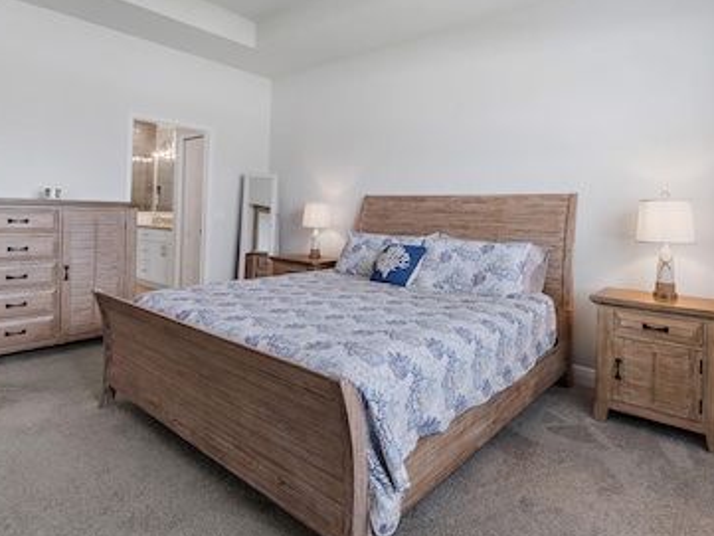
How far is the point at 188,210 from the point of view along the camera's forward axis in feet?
19.6

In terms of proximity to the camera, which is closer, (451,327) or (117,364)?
(451,327)

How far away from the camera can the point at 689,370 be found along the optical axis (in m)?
2.42

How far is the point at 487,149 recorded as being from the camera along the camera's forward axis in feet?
12.1

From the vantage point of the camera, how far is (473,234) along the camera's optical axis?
3.68m

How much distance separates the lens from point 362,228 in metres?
4.47

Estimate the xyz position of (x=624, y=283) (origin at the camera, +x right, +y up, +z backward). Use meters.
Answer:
(1.81, -0.09, -3.06)

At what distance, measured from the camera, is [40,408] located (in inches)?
116

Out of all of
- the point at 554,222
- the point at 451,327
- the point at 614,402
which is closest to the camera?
the point at 451,327

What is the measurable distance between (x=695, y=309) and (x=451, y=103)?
7.93ft

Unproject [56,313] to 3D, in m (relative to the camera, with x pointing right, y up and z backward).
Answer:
(-2.34, -0.32, -3.89)

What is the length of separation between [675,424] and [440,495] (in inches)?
55.1

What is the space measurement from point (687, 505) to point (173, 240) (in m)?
5.92

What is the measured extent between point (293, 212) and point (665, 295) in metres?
3.82

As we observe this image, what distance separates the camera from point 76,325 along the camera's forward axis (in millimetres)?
4002

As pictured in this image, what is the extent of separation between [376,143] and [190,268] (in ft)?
9.56

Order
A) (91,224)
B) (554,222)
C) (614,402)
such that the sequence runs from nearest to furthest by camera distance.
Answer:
(614,402) < (554,222) < (91,224)

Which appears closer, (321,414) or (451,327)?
(321,414)

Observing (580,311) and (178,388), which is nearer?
(178,388)

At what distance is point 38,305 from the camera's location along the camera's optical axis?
380 centimetres

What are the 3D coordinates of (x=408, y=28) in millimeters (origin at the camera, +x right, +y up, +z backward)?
(459, 2107, -3805)

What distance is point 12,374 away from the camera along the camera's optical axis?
139 inches

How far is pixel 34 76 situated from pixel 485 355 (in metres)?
4.21
